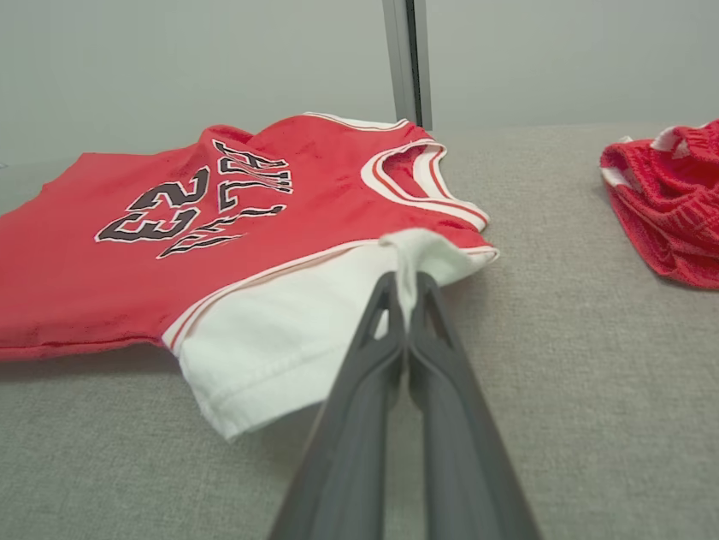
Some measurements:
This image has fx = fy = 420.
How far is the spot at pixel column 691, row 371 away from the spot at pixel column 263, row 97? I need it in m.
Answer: 0.779 m
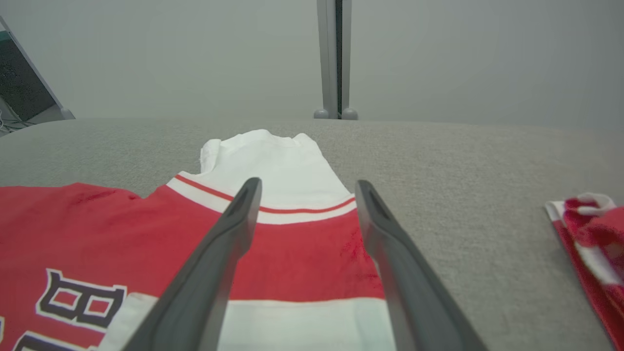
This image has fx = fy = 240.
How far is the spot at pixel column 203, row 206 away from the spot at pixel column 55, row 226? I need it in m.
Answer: 0.110 m
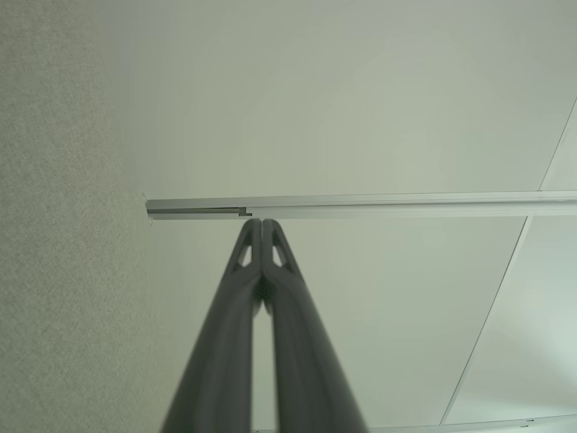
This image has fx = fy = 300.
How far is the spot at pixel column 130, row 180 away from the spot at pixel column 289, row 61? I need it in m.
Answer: 0.359 m
